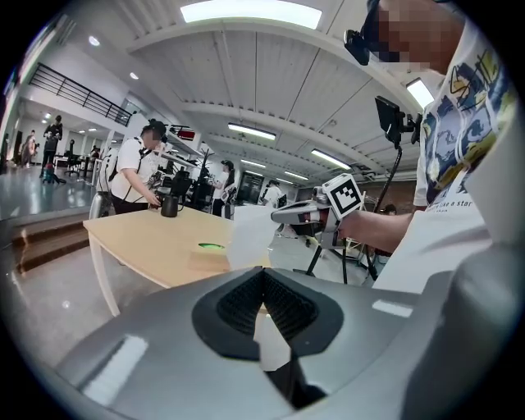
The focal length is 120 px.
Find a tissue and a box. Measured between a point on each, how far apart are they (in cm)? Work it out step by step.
Tissue: pixel (250, 239), depth ≈ 28.0 cm
Box: pixel (209, 260), depth ≈ 42.5 cm
Gap in the image plane ≈ 21.2 cm
Depth gap = 42.5 - 28.0 = 14.5 cm
Straight-line distance = √(gap in the image plane² + depth gap²) = √(21.2² + 14.5²) = 25.7 cm
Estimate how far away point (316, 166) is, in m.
4.434
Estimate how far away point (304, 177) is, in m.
4.955
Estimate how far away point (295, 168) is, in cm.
491.1
